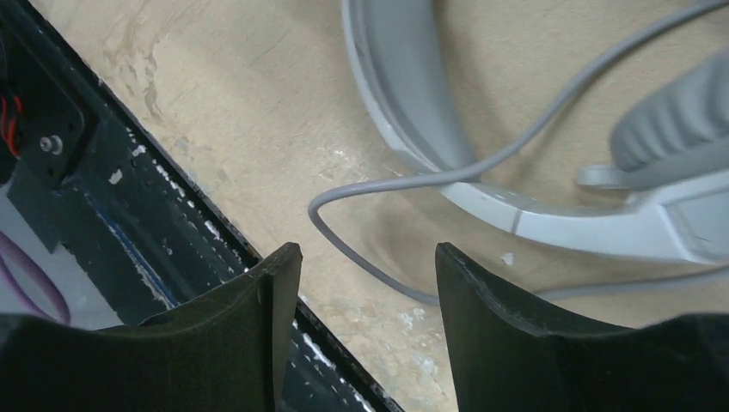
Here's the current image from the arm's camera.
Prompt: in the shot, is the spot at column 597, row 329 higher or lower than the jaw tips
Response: Lower.

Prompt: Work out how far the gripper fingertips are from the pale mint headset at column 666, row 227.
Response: 3.8 inches.

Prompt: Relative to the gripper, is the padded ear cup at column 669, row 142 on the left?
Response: No.

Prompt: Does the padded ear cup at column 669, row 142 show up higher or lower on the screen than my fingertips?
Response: Higher.

